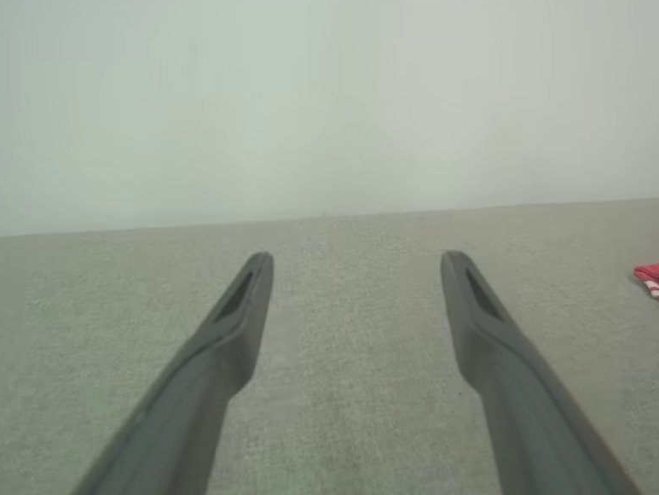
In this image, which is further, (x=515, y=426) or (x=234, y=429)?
(x=234, y=429)

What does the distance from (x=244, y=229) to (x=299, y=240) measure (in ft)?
0.18

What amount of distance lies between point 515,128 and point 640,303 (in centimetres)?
36.9

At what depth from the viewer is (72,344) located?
0.771ft

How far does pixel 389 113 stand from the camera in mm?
534

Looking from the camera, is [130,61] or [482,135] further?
[482,135]

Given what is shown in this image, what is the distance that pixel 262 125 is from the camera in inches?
20.08

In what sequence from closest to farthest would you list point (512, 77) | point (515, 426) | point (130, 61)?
point (515, 426)
point (130, 61)
point (512, 77)

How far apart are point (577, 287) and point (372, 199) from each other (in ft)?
1.08

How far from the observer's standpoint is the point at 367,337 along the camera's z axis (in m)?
0.24

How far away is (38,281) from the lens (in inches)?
11.51

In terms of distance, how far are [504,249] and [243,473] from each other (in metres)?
0.27

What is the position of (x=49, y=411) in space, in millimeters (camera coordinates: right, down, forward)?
(-132, 77, 196)

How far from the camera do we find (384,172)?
572 mm

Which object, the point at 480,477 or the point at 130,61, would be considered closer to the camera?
the point at 480,477

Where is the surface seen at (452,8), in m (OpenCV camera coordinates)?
(0.149, -0.290, 0.488)

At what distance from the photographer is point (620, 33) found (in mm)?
544

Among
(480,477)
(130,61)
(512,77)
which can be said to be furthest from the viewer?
(512,77)

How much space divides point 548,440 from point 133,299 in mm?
264

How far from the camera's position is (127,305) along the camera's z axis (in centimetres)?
26.6

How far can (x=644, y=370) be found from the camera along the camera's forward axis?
8.88 inches

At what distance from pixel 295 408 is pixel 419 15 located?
47.2 cm

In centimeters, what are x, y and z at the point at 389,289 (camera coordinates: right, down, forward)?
(4.3, 2.9, 28.6)
